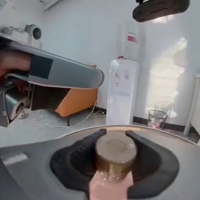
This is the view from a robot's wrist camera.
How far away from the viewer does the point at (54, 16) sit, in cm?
The camera is 196.7 cm from the point at (54, 16).
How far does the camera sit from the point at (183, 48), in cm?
Around 76.7 cm.
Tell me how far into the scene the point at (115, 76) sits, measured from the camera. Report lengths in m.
About 1.055 m.
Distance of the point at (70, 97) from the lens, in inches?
Maybe 46.3 in.
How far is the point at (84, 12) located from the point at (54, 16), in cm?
Around 133.6 cm, point to point.
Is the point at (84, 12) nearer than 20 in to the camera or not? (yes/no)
No.
